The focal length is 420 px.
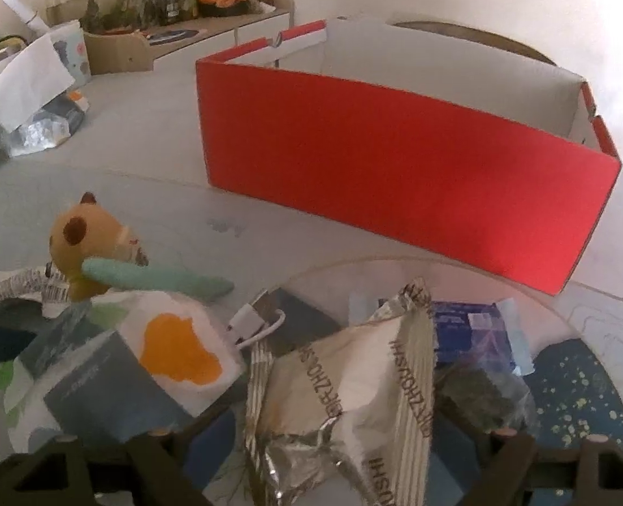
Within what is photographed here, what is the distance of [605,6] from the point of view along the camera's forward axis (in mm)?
731

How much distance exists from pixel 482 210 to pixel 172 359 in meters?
0.191

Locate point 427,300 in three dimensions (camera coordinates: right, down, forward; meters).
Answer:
(0.048, 0.019, 0.170)

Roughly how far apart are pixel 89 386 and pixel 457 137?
21.6 cm

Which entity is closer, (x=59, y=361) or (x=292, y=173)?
(x=59, y=361)

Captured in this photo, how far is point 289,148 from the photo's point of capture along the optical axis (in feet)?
0.915

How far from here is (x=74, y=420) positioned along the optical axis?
5.32 inches

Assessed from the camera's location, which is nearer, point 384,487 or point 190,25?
point 384,487

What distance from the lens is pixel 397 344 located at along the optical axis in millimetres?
160

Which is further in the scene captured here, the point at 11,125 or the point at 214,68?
the point at 11,125

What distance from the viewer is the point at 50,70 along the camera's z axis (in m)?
0.418

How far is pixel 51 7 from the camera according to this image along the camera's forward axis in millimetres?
642

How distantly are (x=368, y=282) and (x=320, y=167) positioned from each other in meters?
0.084

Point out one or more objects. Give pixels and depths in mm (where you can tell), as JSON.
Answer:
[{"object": "foil snack bag", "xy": [340, 408], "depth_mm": 139}, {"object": "blue sachet", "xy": [476, 329], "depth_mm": 209}, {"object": "white cable", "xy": [255, 324]}]

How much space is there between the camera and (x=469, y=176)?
22.8 centimetres

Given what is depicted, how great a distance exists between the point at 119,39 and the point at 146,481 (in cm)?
78.7

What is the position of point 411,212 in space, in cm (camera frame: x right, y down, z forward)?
(6.4, -2.7, 26.6)

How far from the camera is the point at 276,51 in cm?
34.7
